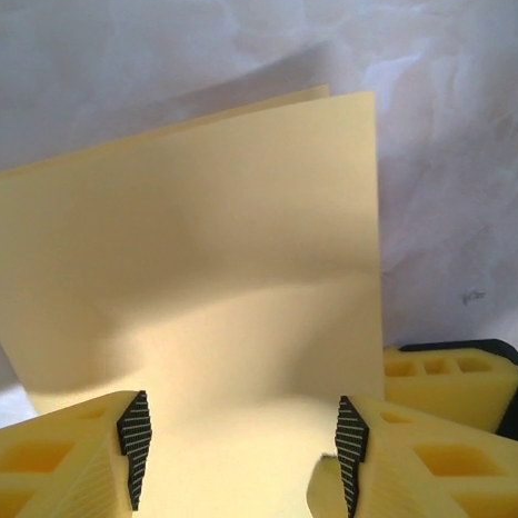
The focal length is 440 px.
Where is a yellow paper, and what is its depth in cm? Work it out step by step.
Location: (195, 265)
Edge pixels: (17, 374), (379, 291)
Apparent size = sqrt((379 - 17)**2 + (374 - 291)**2) = 371 px
Physical size ~ 9.7 cm
Depth = focal length * physical size / apparent size = 440 * 9.7 / 371 = 11.5 cm
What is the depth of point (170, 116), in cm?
9.7
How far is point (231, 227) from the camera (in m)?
0.11
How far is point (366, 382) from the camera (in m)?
0.14
